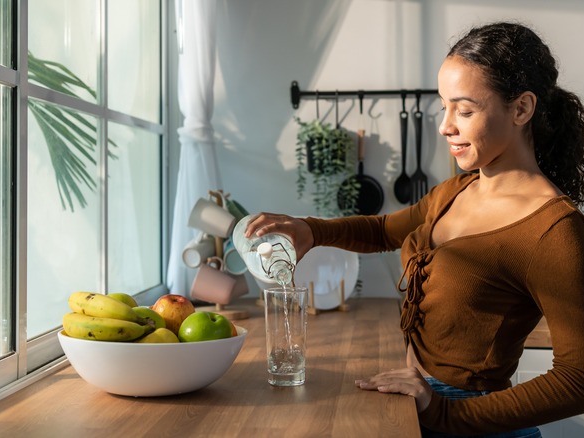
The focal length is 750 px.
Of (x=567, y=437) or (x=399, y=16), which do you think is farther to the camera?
(x=399, y=16)

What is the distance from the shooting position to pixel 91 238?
2021 millimetres

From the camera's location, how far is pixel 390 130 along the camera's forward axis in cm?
269

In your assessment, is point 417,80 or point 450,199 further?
point 417,80

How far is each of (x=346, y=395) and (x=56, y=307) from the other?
0.84 metres

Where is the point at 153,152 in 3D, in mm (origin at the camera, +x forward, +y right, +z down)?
(2616, -479, -230)

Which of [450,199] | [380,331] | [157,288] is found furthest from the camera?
[157,288]

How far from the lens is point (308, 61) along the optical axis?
8.90 feet

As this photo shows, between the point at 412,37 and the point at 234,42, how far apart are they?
644 millimetres

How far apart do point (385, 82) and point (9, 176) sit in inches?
60.8

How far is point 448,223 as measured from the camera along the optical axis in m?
1.41

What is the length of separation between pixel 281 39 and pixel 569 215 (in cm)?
178

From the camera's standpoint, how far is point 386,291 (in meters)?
2.70

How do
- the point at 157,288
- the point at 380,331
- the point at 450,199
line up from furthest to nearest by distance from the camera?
the point at 157,288, the point at 380,331, the point at 450,199

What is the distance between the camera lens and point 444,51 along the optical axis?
266cm

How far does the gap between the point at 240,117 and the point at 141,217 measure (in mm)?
545

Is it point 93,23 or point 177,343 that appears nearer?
point 177,343

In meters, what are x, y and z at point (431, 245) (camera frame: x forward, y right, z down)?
(1.40, 0.26, 0.05)

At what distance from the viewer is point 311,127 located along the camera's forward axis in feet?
8.64

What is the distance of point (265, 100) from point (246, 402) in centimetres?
167

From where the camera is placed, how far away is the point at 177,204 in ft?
8.16

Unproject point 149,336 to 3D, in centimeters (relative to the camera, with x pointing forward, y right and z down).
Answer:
(122, -23, 19)

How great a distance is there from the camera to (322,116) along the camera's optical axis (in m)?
2.71
